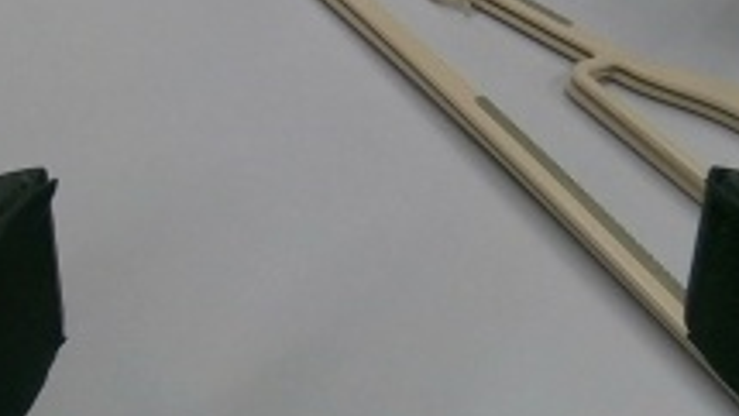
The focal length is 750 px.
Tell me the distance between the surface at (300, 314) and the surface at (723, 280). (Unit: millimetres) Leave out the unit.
150
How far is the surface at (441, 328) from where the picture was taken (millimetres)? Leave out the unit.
229
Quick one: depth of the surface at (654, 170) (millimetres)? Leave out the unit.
293
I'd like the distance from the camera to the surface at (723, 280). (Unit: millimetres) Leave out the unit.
91
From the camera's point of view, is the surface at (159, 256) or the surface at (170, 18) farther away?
surface at (170, 18)
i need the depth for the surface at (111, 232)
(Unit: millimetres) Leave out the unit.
236
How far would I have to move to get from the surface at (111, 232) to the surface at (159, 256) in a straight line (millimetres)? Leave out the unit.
19
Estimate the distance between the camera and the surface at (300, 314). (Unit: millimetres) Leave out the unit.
226
